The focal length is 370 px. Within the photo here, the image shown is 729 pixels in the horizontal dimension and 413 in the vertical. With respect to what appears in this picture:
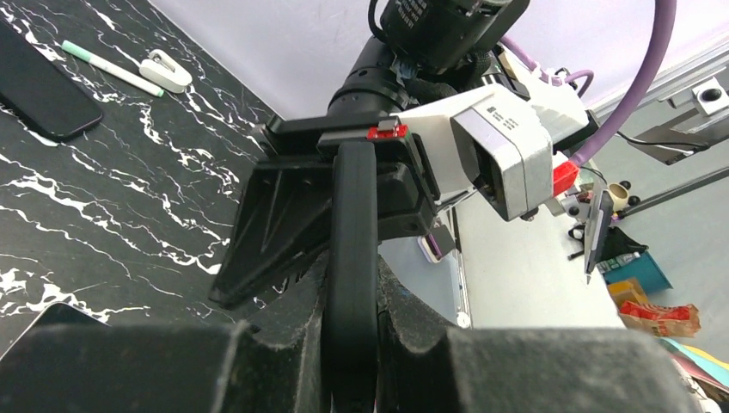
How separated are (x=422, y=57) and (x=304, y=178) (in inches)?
3.81

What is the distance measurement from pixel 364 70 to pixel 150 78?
44.8 centimetres

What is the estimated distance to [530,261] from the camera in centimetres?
268.1

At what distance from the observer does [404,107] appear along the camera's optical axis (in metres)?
0.221

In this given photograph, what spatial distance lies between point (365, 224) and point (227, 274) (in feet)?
0.409

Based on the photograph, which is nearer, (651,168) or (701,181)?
(701,181)

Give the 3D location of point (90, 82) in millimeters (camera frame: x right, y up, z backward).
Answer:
(-343, 164, -471)

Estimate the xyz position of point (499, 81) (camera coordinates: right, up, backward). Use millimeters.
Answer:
(100, 91, -262)

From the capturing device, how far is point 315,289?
0.320ft

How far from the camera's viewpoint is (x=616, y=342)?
0.033 meters

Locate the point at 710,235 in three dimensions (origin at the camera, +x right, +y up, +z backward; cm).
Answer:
(204.5, -14.6, -212.9)

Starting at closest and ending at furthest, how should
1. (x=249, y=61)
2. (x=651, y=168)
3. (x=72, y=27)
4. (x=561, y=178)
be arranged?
(x=561, y=178) < (x=72, y=27) < (x=249, y=61) < (x=651, y=168)

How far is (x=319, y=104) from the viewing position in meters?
0.778

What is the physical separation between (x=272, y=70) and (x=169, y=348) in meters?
0.774

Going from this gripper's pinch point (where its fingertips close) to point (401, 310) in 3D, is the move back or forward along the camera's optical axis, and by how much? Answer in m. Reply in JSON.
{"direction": "back", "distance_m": 0.065}

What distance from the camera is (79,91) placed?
17.44 inches

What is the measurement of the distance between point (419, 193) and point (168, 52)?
0.588 m

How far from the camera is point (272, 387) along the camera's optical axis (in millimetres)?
50

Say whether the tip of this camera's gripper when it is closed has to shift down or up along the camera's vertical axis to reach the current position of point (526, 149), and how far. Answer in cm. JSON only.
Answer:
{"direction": "up", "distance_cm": 4.2}

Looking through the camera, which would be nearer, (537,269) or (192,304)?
(192,304)

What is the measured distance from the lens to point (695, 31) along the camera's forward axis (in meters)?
0.636

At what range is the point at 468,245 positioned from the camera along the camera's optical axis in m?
3.130

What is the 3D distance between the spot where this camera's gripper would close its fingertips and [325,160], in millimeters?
65

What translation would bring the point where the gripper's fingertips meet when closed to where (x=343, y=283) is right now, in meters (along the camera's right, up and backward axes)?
(-0.001, 0.000, 0.060)

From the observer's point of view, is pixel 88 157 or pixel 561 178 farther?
pixel 88 157

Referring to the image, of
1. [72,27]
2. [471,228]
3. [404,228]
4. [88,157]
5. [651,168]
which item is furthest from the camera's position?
[471,228]
